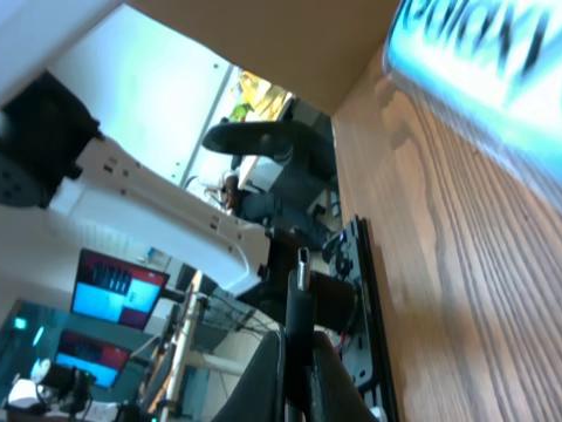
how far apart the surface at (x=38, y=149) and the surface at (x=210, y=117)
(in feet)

8.8

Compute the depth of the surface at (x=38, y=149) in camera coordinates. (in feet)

0.9

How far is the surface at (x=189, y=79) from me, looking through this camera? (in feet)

8.9

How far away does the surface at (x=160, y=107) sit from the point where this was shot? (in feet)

9.3

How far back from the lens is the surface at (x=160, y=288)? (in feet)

5.3

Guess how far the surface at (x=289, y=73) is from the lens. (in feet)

2.7

